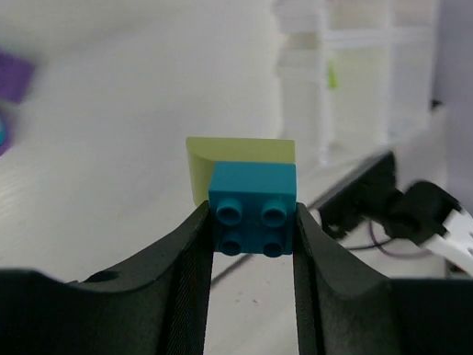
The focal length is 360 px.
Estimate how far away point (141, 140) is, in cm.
35.7
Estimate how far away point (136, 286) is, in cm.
6.5
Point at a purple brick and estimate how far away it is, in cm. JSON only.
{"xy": [4, 75], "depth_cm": 25.6}
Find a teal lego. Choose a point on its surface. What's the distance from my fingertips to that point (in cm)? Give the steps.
Where the fingertips would meet: at (254, 206), depth ≈ 14.9 cm
Teal lego: at (253, 195), depth ≈ 12.2 cm
Forward = object depth − fingertip depth = 12.2 − 14.9 = -2.7 cm
Right of the fingertips ≈ 0.1 cm
Down from the fingertips ≈ -0.7 cm
Straight-line distance = √(forward² + right² + down²) = √((-2.7)² + 0.1² + (-0.7)²) = 2.8 cm
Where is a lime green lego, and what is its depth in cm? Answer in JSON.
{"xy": [206, 151], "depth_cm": 14.3}
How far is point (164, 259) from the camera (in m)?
0.086
